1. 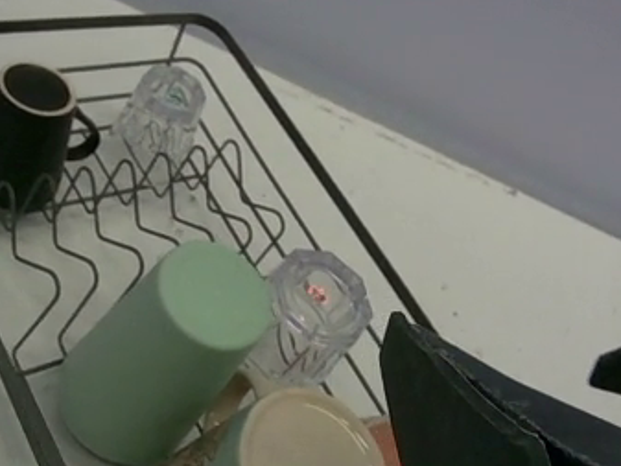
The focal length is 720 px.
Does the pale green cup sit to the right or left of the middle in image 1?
left

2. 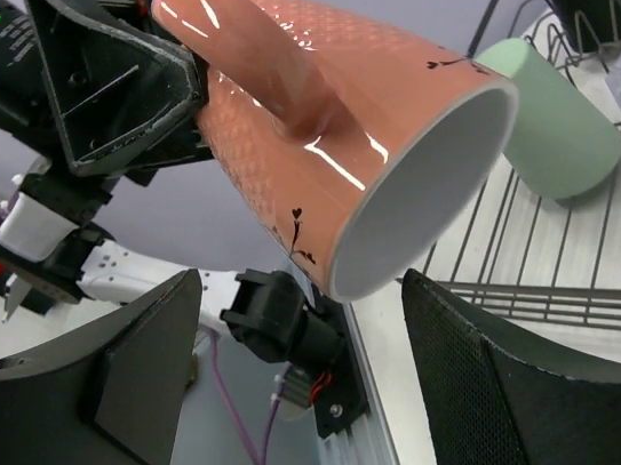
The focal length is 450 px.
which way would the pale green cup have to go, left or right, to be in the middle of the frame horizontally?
left

